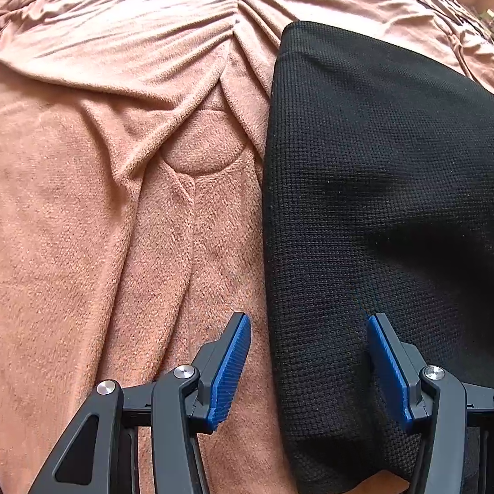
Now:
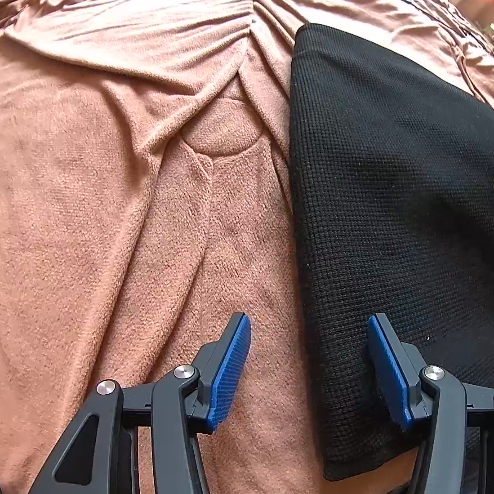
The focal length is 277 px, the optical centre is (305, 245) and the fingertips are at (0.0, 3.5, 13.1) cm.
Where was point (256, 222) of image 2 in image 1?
[241, 244]
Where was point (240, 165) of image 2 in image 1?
[222, 183]
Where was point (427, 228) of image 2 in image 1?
[414, 241]
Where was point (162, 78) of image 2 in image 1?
[140, 93]
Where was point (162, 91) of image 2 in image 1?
[141, 108]
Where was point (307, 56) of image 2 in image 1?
[289, 58]
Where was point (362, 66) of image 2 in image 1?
[349, 65]
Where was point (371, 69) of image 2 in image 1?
[360, 68]
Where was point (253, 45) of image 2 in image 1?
[236, 48]
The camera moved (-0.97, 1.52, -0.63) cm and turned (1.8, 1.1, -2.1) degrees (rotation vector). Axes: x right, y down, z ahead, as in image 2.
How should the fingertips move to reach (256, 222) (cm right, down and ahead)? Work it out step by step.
Match in image 1: (241, 244)
Lens distortion: small
With the camera's turn undone = (241, 244) rotated by (-1.8, -1.1, 2.1) degrees = (235, 250)
Shift in y = 250 - 222 = 28 px
Pixels from centre = 250 - 245 = 5 px
Depth = (focal length * move down - pixels from centre * move ahead) / shift = (277 * 1.52 - 5 * (-0.63)) / 28 = (421.04 - (-3.15)) / 28 = 424.19 / 28 = 15.1 cm
Right of the camera = (x - centre x) * depth / focal length = (256 - 305) * 15.1 / 277 = -2.7 cm
Down from the camera = (y - centre y) * depth / focal length = (222 - 245) * 15.1 / 277 = -1.3 cm
From the fingertips = (right, down, depth) - fingertips = (-2.7, -1.3, 15.1) - (0.0, 3.5, 13.1) = (-2.7, -4.8, 2.0) cm
Is that point where the fingertips would close? no
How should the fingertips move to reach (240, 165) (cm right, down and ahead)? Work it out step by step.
Match in image 1: (222, 183)
Lens distortion: small
With the camera's turn undone = (222, 183) rotated by (-1.8, -1.1, 2.1) degrees = (219, 189)
Shift in y = 189 - 165 = 24 px
Pixels from centre = 189 - 245 = -56 px
Depth = (focal length * move down - pixels from centre * move ahead) / shift = (277 * 1.52 - (-56) * (-0.63)) / 24 = (421.04 - 35.28) / 24 = 385.76 / 24 = 16.1 cm
Right of the camera: about -4.0 cm
Down from the camera: about -4.9 cm
From the fingertips = (right, down, depth) - fingertips = (-4.0, -4.9, 16.1) - (0.0, 3.5, 13.1) = (-4.0, -8.4, 3.0) cm
Is that point where the fingertips would close? no
